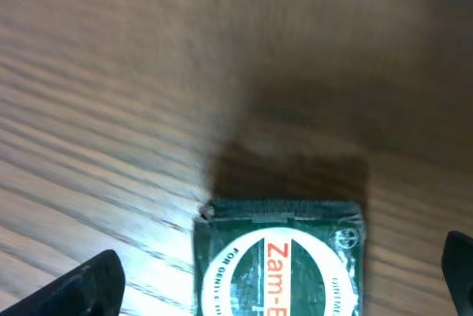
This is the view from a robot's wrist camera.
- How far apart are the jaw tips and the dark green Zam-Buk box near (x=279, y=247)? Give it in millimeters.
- 17 millimeters
